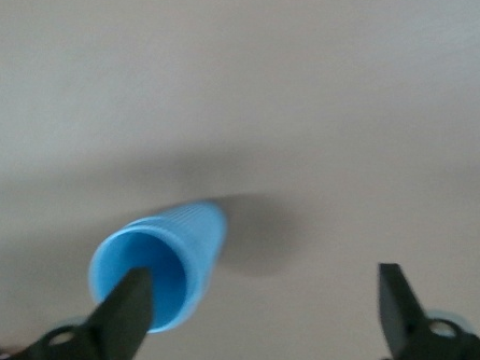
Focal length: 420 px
Laterally, the ribbed blue cup at x=177, y=243 lies away from the gripper tips by 0.070 metres left.
The ribbed blue cup at x=177, y=243 appears at a camera distance of 0.292 metres.
